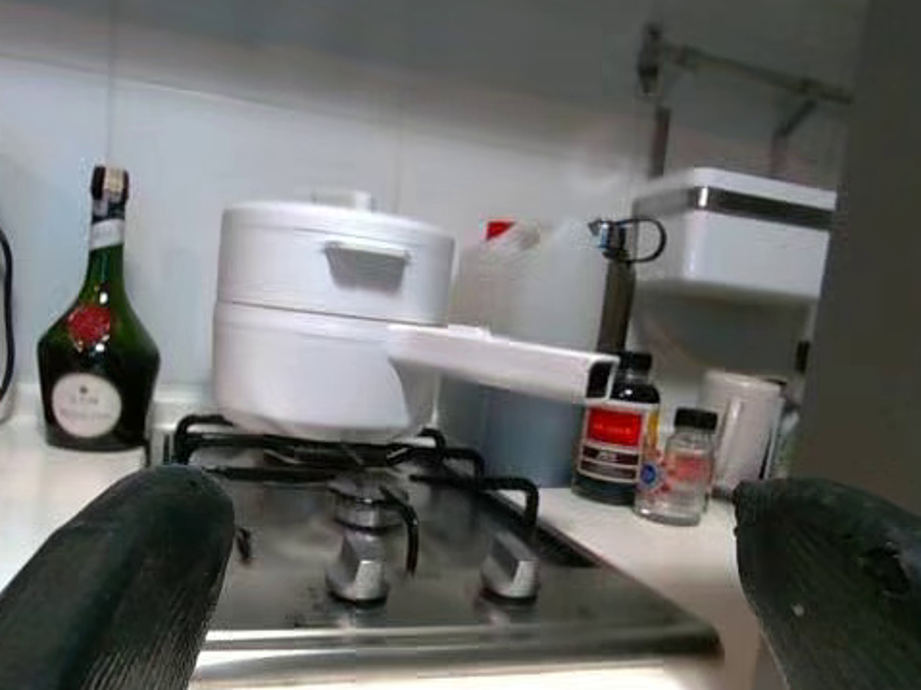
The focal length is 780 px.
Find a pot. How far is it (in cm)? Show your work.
Position in the image: (333, 346)
Edge pixels: (415, 221), (415, 433)
Size in pixels = 433 - 221 = 212 px
Physical size ≈ 16.2 cm
Depth = focal length * physical size / size in pixels = 780 * 16.2 / 212 = 59.6 cm
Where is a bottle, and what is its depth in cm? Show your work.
Position in the image: (620, 425)
Edge pixels: (585, 420), (655, 433)
Size in pixels = sqrt((655 - 585)^2 + (433 - 420)^2) = 71 px
Physical size ≈ 6.1 cm
Depth = focal length * physical size / size in pixels = 780 * 6.1 / 71 = 67.0 cm
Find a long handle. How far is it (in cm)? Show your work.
Position in the image: (564, 375)
Edge pixels: (494, 385), (504, 338)
Size in pixels = sqrt((504 - 494)^2 + (385 - 338)^2) = 48 px
Physical size ≈ 3.2 cm
Depth = focal length * physical size / size in pixels = 780 * 3.2 / 48 = 52.0 cm
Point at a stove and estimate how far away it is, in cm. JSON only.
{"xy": [462, 567], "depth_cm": 41.6}
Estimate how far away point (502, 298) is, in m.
0.73
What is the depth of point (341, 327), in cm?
56.3
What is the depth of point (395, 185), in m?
0.83
